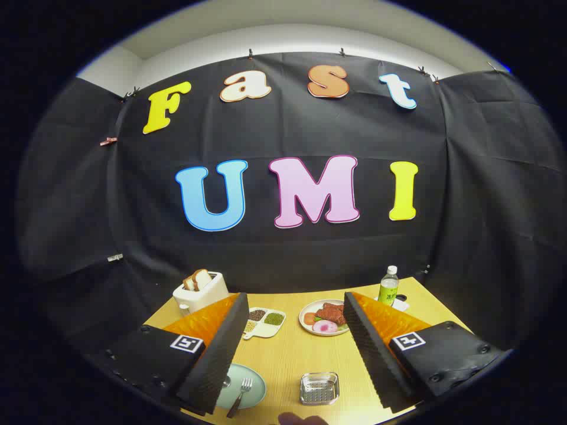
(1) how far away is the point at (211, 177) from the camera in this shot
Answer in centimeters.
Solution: Approx. 77.5 cm.
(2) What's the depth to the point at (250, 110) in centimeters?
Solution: Approx. 72.4 cm.
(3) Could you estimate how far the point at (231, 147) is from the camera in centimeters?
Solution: Approx. 75.2 cm.
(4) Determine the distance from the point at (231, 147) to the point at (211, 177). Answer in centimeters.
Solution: Approx. 17.0 cm.
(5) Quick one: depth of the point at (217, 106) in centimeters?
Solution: Approx. 72.8 cm.
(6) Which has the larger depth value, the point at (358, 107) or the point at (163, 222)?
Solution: The point at (163, 222).
